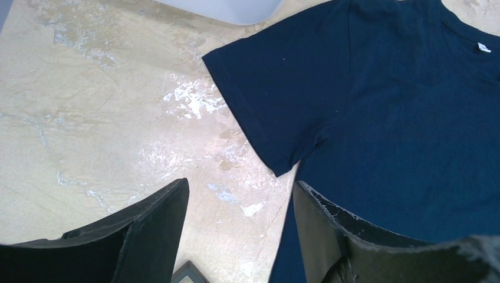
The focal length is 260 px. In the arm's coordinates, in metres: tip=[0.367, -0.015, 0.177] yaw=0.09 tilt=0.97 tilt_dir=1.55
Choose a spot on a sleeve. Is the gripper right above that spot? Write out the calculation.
Sleeve: at (278, 71)
Spot straight below the gripper: (224, 178)
Gap right in the picture ~ 0.066 m
Gap up in the picture ~ 0.138 m
Picture right, in the arm's axes = (cos(yaw), sin(yaw)) = (cos(0.09), sin(0.09)) = (0.996, 0.090)
Picture up, in the arm's axes = (-sin(yaw), cos(yaw)) = (-0.090, 0.996)
Move = gap right * picture right + gap up * picture up = 0.066 * (0.996, 0.090) + 0.138 * (-0.090, 0.996) = (0.053, 0.143) m
Goal = tip + move = (0.367, -0.015) + (0.053, 0.143) = (0.420, 0.128) m
Length of the move = sqrt(0.053**2 + 0.143**2) = 0.153 m
Lined up (within 0.02 m)? 0.153 >= 0.02, so no
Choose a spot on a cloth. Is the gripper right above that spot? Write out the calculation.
Cloth: at (358, 86)
Spot straight below the gripper: (224, 178)
Gap right in the picture ~ 0.178 m
Gap up in the picture ~ 0.124 m
Picture right, in the arm's axes = (cos(yaw), sin(yaw)) = (cos(0.09), sin(0.09)) = (0.996, 0.090)
Picture up, in the arm's axes = (-sin(yaw), cos(yaw)) = (-0.090, 0.996)
Move = gap right * picture right + gap up * picture up = 0.178 * (0.996, 0.090) + 0.124 * (-0.090, 0.996) = (0.166, 0.140) m
Goal = tip + move = (0.367, -0.015) + (0.166, 0.140) = (0.533, 0.125) m
Length of the move = sqrt(0.166**2 + 0.140**2) = 0.217 m
Lined up (within 0.02 m)? 0.217 >= 0.02, so no
